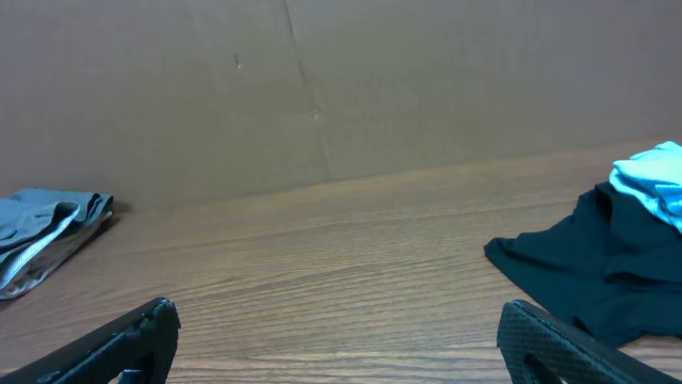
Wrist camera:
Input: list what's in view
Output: A wood-grain surface, a plain brownish-grey upright panel behind it, some folded or crumpled fabric on both sides, and the dark gripper fingers.
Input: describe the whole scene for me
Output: The camera looks across a wood-grain surface toward a plain brownish-grey backdrop. Grey-blue folded fabric sits at the left edge, and dark fabric with a bright light-blue piece on top lies at the right. The middle of the surface is clear, and dark gripper fingers poke in from the bottom.
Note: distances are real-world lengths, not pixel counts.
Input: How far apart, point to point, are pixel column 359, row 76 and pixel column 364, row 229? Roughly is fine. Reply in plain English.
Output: I'd say 25 cm.
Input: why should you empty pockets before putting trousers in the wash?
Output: Things left inside, like tissues, coins or pens, can make a mess, get ruined or damage the machine.
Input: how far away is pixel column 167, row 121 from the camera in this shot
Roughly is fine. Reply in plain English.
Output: It's 62 cm away.
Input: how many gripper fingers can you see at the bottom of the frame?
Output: Two gripper fingers are visible, one on each side.
